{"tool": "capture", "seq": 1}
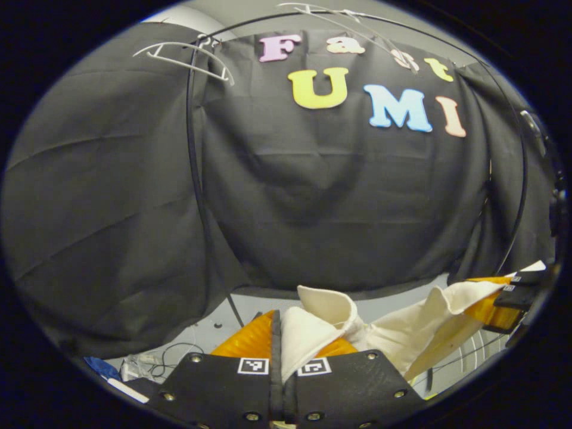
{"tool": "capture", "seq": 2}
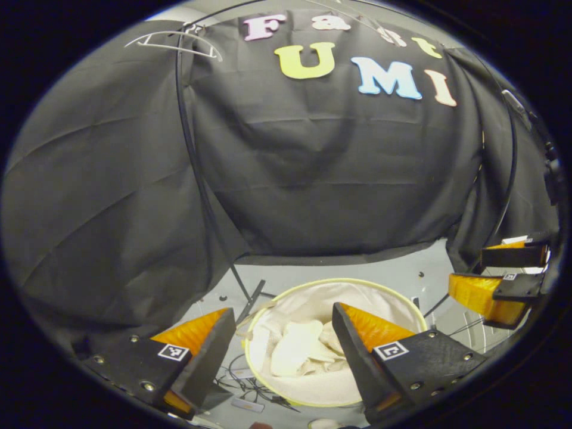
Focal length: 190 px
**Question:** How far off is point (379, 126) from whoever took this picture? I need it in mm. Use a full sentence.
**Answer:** The z-distance from the camera to point (379, 126) is 688 mm.

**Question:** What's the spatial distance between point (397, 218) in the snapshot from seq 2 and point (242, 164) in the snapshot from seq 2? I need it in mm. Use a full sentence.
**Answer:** A straight line from point (397, 218) in the snapshot from seq 2 to point (242, 164) in the snapshot from seq 2 would be 874 mm long.

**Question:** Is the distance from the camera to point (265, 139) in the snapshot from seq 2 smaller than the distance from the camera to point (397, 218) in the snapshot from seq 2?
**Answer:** Yes

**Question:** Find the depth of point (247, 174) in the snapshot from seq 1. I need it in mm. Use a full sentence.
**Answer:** Measured from the camera, point (247, 174) in the snapshot from seq 1 is 889 mm away.

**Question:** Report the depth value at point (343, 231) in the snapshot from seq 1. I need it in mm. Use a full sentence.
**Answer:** From where the picture was taken, point (343, 231) in the snapshot from seq 1 is about 888 mm away.

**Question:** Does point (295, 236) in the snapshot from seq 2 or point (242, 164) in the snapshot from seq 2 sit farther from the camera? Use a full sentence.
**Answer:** Of point (295, 236) in the snapshot from seq 2 and point (242, 164) in the snapshot from seq 2, the camera is farther from point (295, 236) in the snapshot from seq 2.

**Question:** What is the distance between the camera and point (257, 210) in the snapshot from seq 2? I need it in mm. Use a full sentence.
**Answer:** The camera sees point (257, 210) in the snapshot from seq 2 at a depth of 996 mm.

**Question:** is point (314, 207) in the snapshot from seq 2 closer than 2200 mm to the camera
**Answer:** Yes

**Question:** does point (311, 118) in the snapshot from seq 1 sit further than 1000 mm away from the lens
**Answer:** No

